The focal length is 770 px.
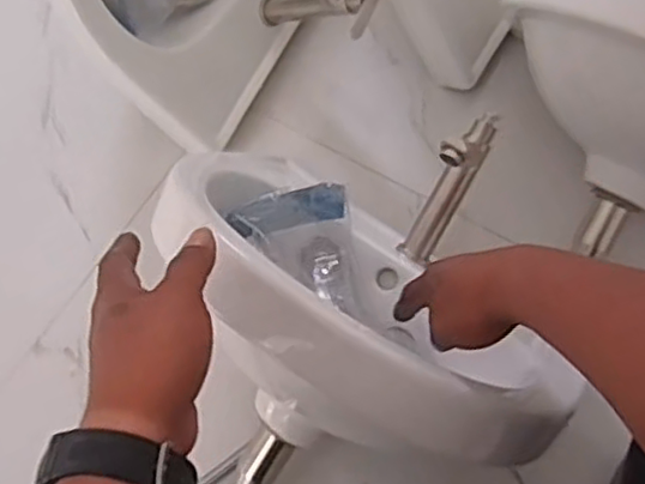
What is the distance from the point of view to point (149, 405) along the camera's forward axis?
38.3 cm

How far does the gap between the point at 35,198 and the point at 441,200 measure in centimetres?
51.0

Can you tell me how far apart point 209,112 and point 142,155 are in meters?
0.11

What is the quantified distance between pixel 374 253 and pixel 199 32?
0.35 m

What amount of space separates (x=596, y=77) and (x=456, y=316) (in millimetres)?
313

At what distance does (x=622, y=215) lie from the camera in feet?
2.63

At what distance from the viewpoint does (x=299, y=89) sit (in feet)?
3.20

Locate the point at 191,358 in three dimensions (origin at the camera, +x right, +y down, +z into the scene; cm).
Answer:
(-6.7, 5.7, 40.6)

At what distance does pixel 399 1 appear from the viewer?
0.85 metres

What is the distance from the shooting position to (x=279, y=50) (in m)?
0.97

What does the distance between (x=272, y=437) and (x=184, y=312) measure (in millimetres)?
362

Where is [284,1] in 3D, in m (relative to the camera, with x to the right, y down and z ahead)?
(-0.047, -0.305, 0.936)

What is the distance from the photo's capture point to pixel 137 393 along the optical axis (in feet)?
1.26

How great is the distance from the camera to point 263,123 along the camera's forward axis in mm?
951

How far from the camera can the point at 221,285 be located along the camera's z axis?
1.798ft

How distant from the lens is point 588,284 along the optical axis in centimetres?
44.3

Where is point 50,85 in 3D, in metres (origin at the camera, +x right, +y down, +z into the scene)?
(-0.362, -0.211, 1.009)

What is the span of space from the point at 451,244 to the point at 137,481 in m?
0.61
